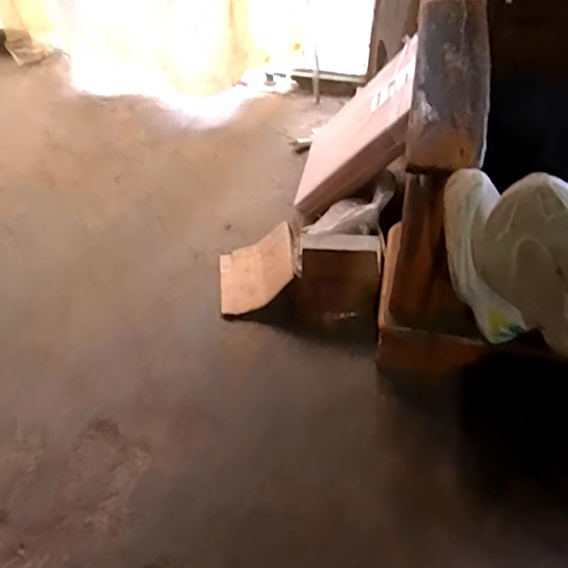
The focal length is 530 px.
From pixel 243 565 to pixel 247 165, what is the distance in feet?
3.082

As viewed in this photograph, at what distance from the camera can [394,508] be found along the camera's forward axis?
840 mm

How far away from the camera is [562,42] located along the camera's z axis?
0.888 metres

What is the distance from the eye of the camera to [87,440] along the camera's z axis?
0.904 metres

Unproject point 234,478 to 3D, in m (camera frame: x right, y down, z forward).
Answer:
(-0.083, 0.326, 0.878)

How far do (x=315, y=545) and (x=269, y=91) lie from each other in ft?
4.240

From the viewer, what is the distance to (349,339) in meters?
1.025

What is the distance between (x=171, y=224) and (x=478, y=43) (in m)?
0.779

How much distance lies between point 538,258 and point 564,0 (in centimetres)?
65.5

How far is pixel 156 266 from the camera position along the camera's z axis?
1.156 metres

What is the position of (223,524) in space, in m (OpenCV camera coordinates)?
(-0.096, 0.381, 0.829)

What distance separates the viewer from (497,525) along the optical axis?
82.0 centimetres

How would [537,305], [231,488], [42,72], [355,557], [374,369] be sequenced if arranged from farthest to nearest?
[42,72]
[374,369]
[231,488]
[355,557]
[537,305]

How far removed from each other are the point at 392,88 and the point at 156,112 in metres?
0.747

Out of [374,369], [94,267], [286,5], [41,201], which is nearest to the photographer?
[374,369]

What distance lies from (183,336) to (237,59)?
0.832 meters

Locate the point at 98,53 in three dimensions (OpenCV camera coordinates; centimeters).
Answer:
(-56.0, -69.6, 160.8)

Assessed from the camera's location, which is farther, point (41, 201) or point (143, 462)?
point (41, 201)

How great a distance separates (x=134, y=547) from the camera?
79.9 cm

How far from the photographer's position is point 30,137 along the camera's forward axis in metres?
1.478

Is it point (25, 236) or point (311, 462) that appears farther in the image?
point (25, 236)

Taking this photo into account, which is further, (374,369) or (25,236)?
(25,236)

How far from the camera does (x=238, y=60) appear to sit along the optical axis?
1.463 meters
